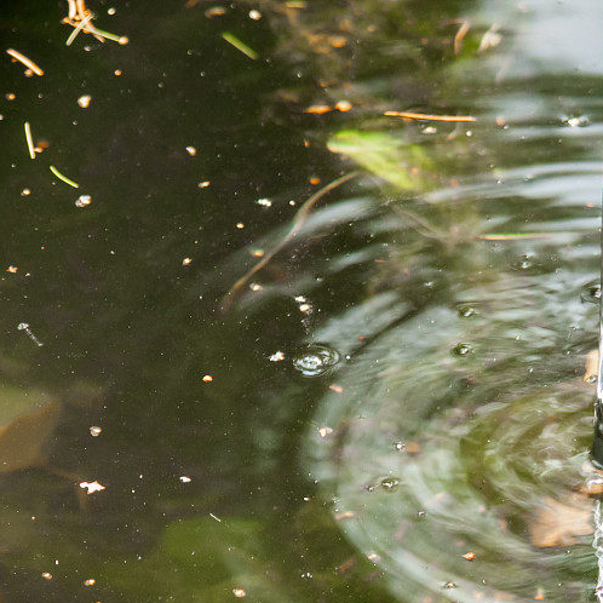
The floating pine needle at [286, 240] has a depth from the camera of 46.1cm.
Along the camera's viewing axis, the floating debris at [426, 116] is 50.4cm out.
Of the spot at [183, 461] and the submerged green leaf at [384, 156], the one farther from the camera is the submerged green leaf at [384, 156].
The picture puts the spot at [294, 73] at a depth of 51.9cm.
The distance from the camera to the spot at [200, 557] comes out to 38.8cm.
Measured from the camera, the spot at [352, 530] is 39.1cm away.
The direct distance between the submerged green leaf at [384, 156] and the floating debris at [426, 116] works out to 2.2cm.
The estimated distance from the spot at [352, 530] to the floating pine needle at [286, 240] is 9.8cm.
